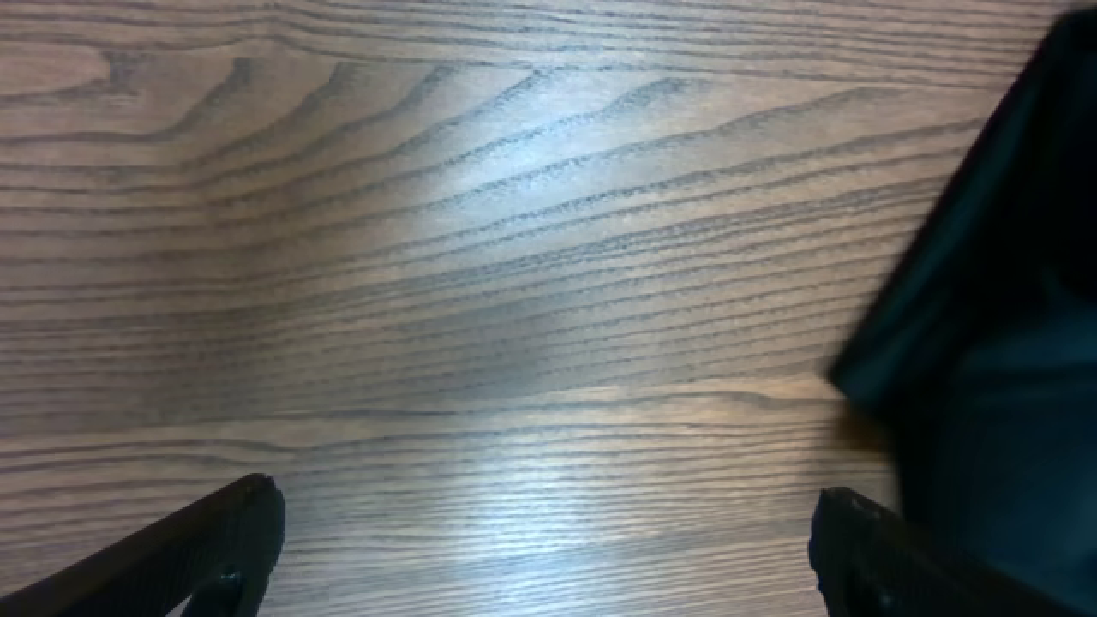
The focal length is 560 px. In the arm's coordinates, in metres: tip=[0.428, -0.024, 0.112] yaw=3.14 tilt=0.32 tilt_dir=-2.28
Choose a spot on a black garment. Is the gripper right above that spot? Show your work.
Black garment: at (965, 365)
Spot straight below the gripper: (480, 332)
Gap right in the image ≈ 0.220 m
Gap up in the image ≈ -0.025 m
Image right, in the arm's axes = (cos(yaw), sin(yaw)) = (cos(3.14), sin(3.14)) = (-1.000, 0.002)
Image up, in the arm's axes = (-sin(yaw), cos(yaw)) = (-0.002, -1.000)
Move = gap right · image right + gap up · image up = 0.220 · (-1.000, 0.002) + (-0.025) · (-0.002, -1.000) = (-0.220, 0.025) m
New position = tip + move = (0.428, -0.024) + (-0.220, 0.025) = (0.208, 0.001) m
Length of the move = √((-0.220)² + 0.025²) = 0.221 m
Lined up (within 0.02 m)? 0.221 ≥ 0.02, so no
